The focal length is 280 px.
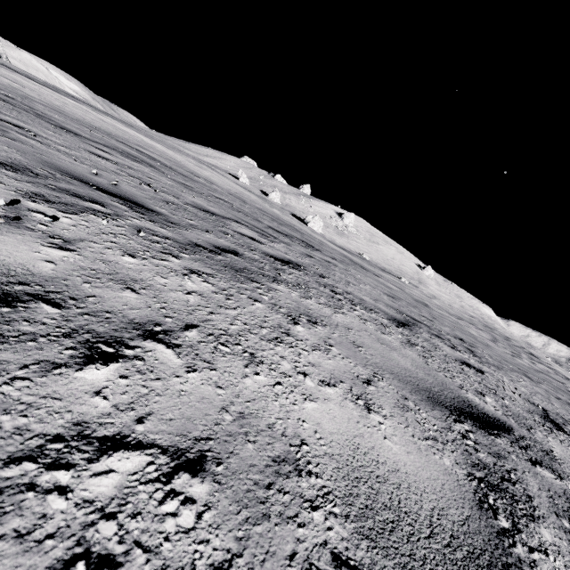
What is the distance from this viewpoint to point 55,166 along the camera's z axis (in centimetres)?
311

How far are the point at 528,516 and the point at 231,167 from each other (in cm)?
8157

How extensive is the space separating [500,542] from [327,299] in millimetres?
2478

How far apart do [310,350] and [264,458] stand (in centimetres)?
90

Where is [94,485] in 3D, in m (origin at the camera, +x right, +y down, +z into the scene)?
(-0.46, 0.49, 0.69)

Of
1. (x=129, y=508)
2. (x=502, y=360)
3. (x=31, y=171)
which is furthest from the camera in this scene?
(x=502, y=360)

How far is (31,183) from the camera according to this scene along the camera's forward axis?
2.30 meters

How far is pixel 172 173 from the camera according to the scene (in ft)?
29.7

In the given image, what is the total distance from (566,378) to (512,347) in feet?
20.3

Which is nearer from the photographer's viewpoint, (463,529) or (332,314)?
(463,529)

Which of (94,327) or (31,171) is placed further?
(31,171)

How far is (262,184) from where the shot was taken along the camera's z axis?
68062 mm

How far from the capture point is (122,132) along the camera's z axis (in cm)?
1571

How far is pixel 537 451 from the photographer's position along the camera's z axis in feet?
7.37

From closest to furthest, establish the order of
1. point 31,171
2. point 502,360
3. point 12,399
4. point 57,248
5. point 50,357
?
point 12,399 → point 50,357 → point 57,248 → point 31,171 → point 502,360

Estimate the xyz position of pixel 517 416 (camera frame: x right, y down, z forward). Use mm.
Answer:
(2408, 1359, 2947)

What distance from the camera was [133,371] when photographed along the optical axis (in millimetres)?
1043

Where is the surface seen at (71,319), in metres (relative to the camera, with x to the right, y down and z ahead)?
(-0.86, 0.14, 1.15)

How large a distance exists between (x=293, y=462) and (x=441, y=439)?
3.54ft

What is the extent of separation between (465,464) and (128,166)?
7.08m

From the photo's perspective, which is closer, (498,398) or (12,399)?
(12,399)

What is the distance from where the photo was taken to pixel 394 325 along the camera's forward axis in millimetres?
4184

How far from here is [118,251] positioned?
1874 millimetres
